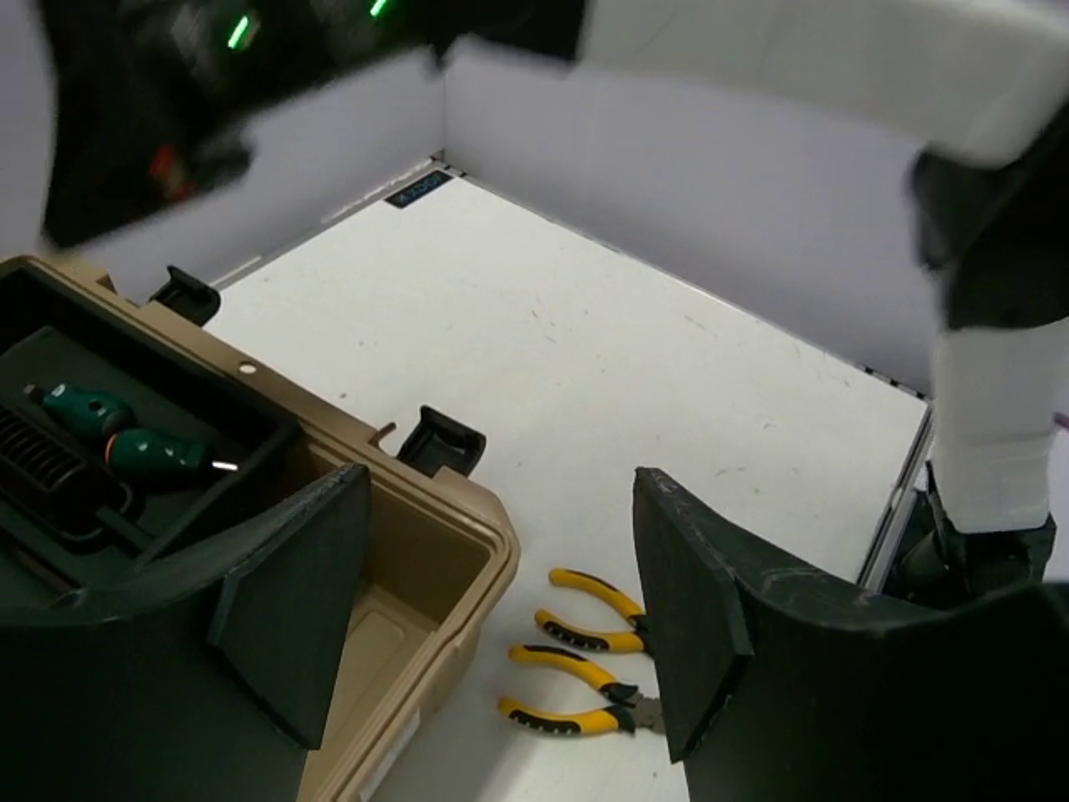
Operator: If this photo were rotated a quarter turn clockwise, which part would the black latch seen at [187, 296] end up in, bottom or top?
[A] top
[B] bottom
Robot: [A]
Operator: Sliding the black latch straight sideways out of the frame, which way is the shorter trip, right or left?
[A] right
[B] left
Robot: [B]
